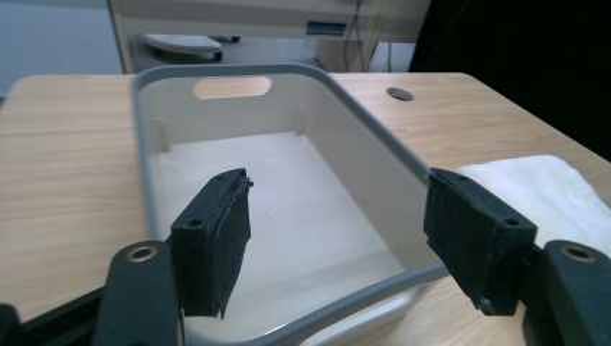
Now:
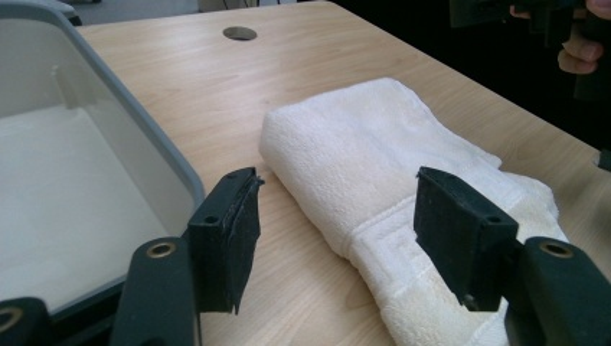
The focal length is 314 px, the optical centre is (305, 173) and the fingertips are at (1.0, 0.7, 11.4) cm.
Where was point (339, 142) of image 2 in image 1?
[528, 201]
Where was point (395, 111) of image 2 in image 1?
[562, 185]
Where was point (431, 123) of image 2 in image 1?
[596, 201]
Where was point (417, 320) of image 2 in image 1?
out of view
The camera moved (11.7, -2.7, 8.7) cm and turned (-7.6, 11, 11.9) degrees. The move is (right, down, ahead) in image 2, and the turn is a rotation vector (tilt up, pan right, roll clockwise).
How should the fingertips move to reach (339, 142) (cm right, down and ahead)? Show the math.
Same point in image 1: (528, 201)
Lens distortion: small
Corrected for the turn = (528, 201) rotated by (7.6, -11, -11.9) degrees = (445, 123)
Disparity in x = 445 - 339 = 106 px
Pixels from centre = 445 - 305 = 140 px
Depth = (focal length * move right - pixels from centre * move ahead) / disparity = (314 * 11.7 - 140 * 8.7) / 106 = (3673.8 - 1218) / 106 = 2455.8 / 106 = 23.2 cm
Right of the camera = (x - centre x) * depth / focal length = (339 - 305) * 23.2 / 314 = 2.5 cm
Down from the camera = (y - centre y) * depth / focal length = (142 - 173) * 23.2 / 314 = -2.3 cm
Offset = (right, down, depth) - fingertips = (2.5, -2.3, 23.2) - (1.0, 0.7, 11.4) = (1.5, -3.0, 11.8) cm
Would closing now pinch that exact spot? no
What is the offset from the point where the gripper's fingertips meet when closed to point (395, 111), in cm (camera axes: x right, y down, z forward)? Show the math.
Same point in image 1: (562, 185)
Lens distortion: small
Corrected for the turn = (562, 185) rotated by (7.6, -11, -11.9) degrees = (470, 103)
Disparity in x = 470 - 395 = 75 px
Pixels from centre = 470 - 305 = 165 px
Depth = (focal length * move right - pixels from centre * move ahead) / disparity = (314 * 11.7 - 165 * 8.7) / 75 = (3673.8 - 1435.5) / 75 = 2238.3 / 75 = 29.8 cm
Right of the camera = (x - centre x) * depth / focal length = (395 - 305) * 29.8 / 314 = 8.5 cm
Down from the camera = (y - centre y) * depth / focal length = (111 - 173) * 29.8 / 314 = -5.9 cm
Offset = (right, down, depth) - fingertips = (8.5, -5.9, 29.8) - (1.0, 0.7, 11.4) = (7.5, -6.6, 18.4) cm
Would closing now pinch that exact spot? no
